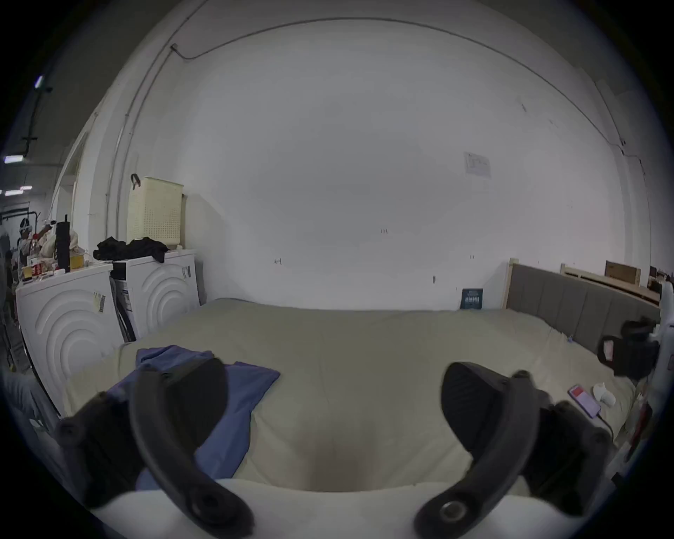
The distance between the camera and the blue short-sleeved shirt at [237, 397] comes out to 40 cm.
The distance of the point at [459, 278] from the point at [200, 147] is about 214 cm.
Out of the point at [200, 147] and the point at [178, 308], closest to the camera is the point at [178, 308].
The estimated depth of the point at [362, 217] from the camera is 113 cm.
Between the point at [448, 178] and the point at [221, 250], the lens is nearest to the point at [448, 178].
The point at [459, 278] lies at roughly 114 cm from the camera.
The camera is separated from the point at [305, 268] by 120 cm.
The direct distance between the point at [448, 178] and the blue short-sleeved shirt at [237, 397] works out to 147 cm.
